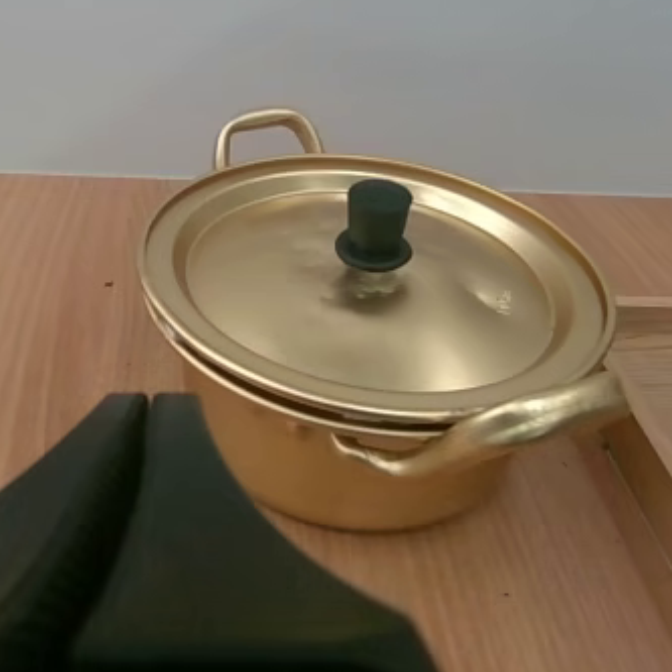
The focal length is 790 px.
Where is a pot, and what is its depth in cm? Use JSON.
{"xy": [380, 323], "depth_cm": 25.8}
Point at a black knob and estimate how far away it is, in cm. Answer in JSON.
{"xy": [372, 245], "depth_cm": 27.9}
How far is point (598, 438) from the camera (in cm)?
31.8
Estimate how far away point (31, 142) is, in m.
0.485
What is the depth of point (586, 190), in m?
0.508
